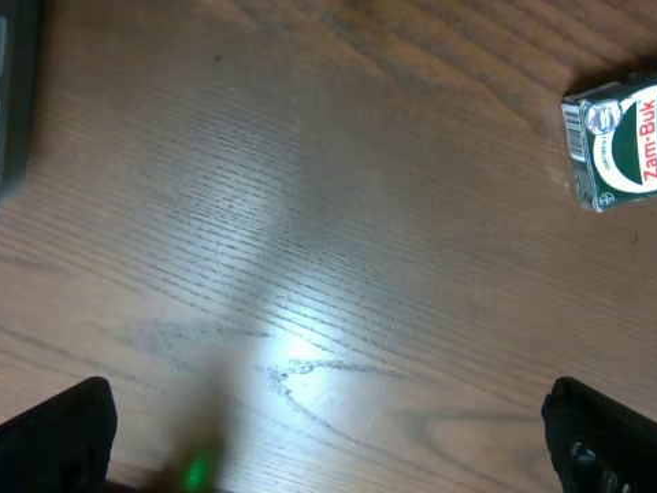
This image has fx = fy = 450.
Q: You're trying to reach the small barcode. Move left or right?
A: right
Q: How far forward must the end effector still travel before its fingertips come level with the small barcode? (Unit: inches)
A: 6.8
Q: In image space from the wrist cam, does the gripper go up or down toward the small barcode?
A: up
